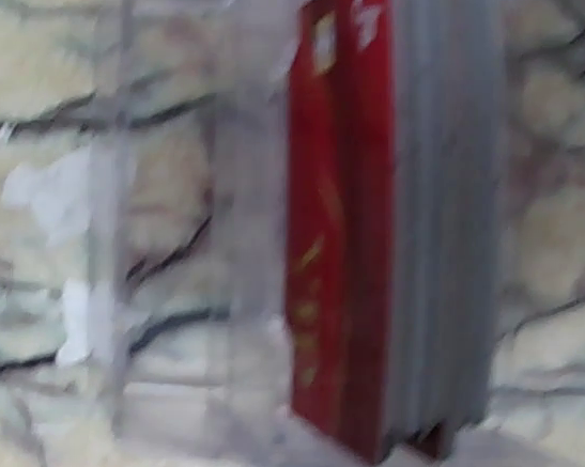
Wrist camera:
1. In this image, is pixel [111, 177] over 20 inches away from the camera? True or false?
false
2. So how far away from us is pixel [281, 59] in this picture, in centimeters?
Somewhere near 18.1 centimeters.
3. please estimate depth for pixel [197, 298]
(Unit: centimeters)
It's about 18.2 centimeters away.
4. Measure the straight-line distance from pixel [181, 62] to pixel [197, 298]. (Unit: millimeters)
Somewhere around 61 millimeters.
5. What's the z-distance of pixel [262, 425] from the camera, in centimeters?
I'd estimate 18.2 centimeters.
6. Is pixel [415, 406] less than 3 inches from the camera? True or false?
false
